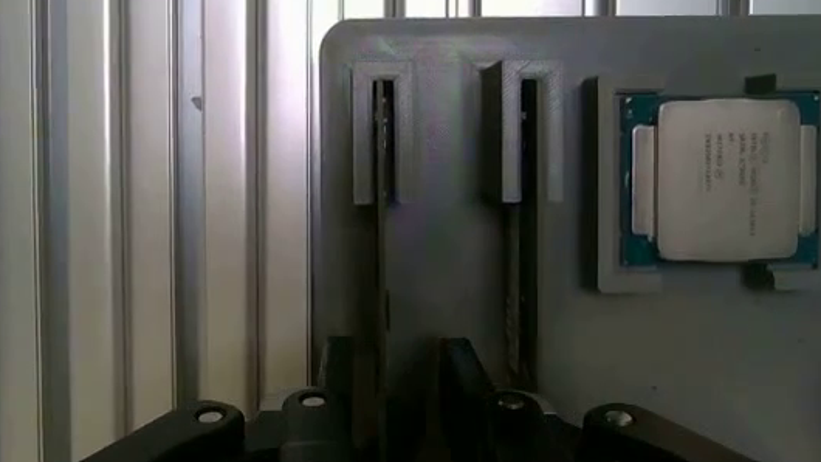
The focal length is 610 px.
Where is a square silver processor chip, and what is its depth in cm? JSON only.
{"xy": [728, 151], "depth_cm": 15.7}
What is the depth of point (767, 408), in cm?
17.3
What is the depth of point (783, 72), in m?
0.170
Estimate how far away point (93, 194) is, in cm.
18.1
